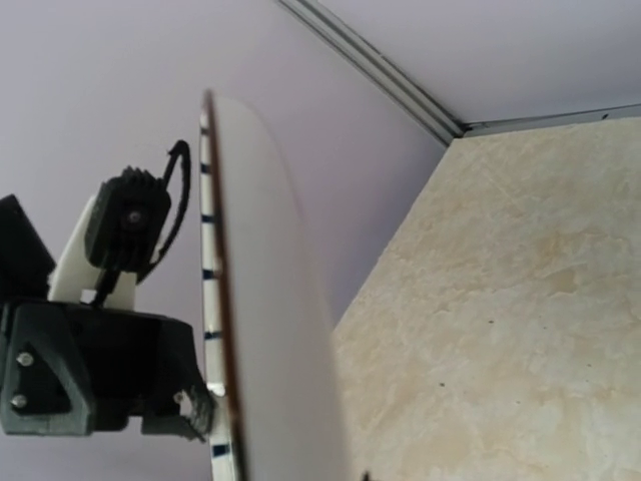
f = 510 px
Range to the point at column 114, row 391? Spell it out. Twenty-six centimetres
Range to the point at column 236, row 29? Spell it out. Sixty-eight centimetres
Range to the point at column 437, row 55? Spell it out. Sixty-five centimetres
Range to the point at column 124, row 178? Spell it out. Twenty-five centimetres
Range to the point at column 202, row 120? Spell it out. Sixty-seven centimetres
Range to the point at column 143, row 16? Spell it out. Sixty-three centimetres
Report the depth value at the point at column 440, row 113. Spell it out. Seventy-seven centimetres
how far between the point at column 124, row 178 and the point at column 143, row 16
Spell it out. Forty-eight centimetres
